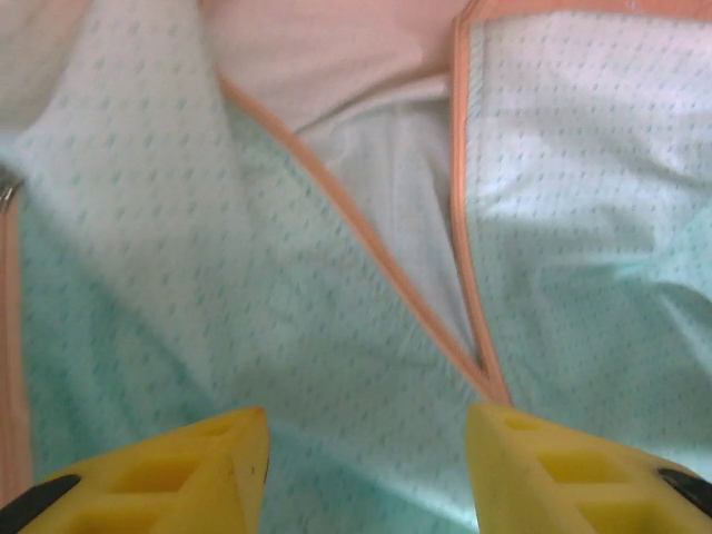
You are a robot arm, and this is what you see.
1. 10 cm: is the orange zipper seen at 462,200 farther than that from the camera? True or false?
true
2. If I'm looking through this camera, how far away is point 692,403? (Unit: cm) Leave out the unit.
21.4
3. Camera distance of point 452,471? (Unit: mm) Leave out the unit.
151
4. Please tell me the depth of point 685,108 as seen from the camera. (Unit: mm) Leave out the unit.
190
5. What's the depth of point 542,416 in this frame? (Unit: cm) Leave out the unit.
18.6
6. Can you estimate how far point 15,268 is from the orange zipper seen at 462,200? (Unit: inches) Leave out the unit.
6.6
